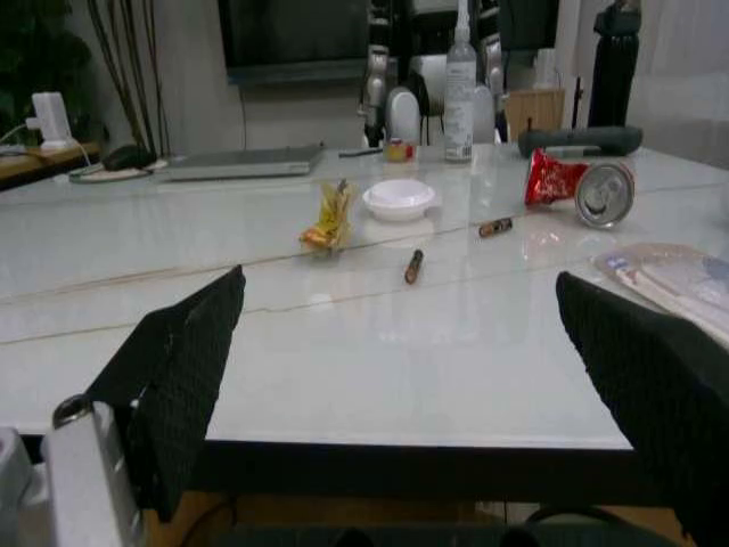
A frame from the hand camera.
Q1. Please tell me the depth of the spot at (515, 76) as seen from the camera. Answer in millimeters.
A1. 2338 millimeters

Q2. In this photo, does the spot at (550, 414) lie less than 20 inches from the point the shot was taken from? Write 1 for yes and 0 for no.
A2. 1

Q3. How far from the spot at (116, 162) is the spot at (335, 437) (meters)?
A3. 0.874 meters

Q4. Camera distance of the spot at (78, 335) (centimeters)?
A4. 28.9 centimeters

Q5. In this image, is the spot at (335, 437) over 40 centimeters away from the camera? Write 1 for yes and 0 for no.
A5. 0

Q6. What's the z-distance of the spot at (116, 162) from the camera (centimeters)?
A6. 82.9 centimeters

